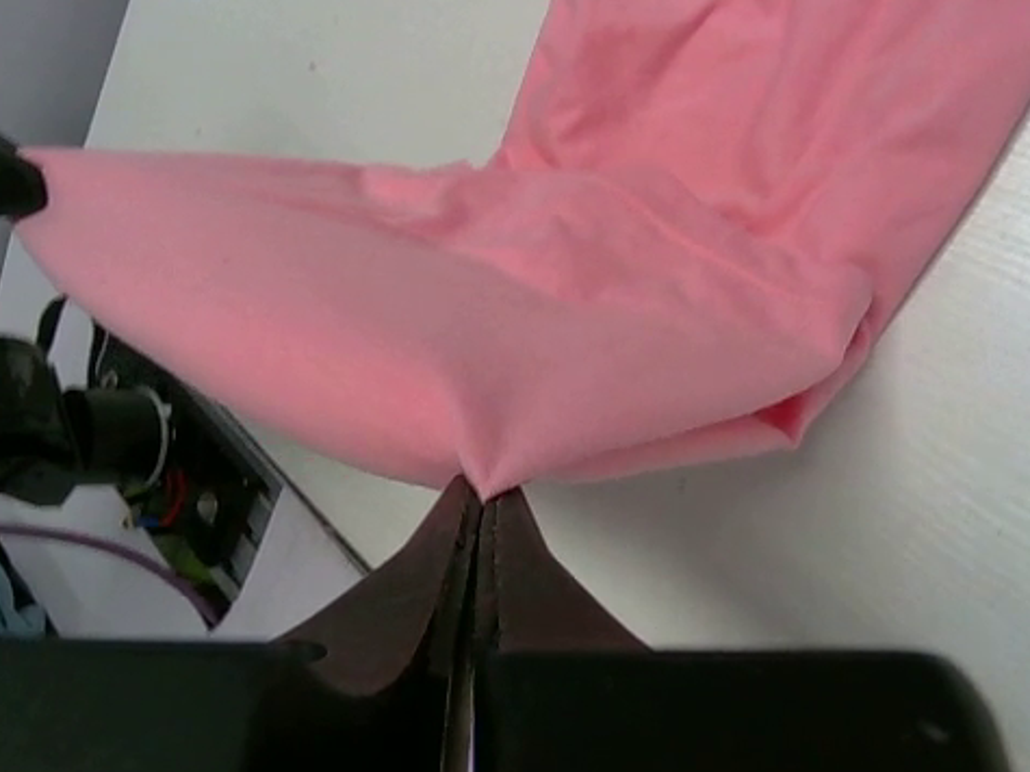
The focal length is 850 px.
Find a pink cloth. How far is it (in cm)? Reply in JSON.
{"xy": [790, 61], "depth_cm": 31.5}
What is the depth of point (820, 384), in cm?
28.8
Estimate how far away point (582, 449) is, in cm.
15.8
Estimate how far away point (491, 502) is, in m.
0.129
